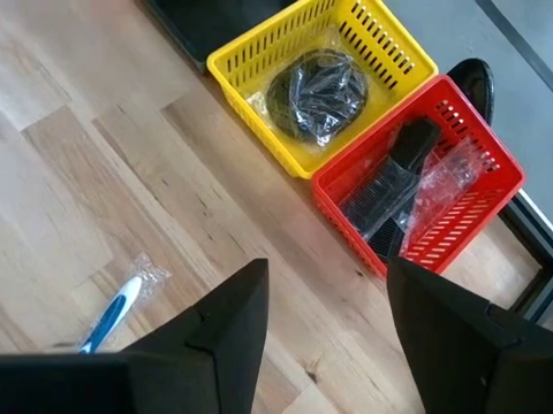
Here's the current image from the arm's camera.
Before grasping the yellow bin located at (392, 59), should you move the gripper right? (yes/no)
Yes.
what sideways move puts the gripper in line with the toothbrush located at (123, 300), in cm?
Left by 13.5 centimeters.
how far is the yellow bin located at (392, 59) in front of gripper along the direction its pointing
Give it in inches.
9.9 inches.
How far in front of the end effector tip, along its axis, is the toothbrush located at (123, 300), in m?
0.127 meters.
